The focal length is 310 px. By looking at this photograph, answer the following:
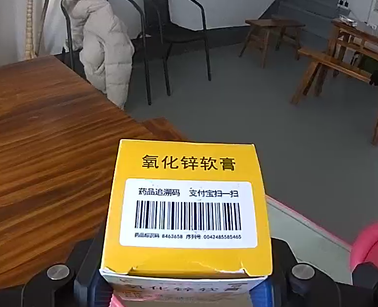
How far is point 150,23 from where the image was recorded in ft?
7.018

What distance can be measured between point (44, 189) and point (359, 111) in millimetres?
2777

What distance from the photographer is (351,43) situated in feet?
7.470

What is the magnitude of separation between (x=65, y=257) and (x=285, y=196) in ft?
4.411

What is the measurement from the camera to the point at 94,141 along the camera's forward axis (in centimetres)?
42.0

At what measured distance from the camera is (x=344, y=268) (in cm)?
26.5

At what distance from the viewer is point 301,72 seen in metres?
2.998

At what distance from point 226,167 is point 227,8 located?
326.2 cm

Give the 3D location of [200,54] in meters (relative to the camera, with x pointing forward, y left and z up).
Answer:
(2.897, -0.115, 0.968)

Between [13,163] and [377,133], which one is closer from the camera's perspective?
[13,163]

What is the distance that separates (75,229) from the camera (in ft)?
0.969

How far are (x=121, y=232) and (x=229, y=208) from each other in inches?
1.18

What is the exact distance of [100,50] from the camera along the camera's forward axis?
1611mm

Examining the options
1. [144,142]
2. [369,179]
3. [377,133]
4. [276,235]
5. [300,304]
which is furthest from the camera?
[377,133]

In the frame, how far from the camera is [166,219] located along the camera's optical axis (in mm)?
80

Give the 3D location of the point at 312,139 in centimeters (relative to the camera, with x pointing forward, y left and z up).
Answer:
(193.5, -83.1, 8.3)

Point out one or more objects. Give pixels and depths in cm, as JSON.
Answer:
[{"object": "yellow ointment box", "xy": [185, 207], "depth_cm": 8.2}]

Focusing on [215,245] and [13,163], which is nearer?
[215,245]
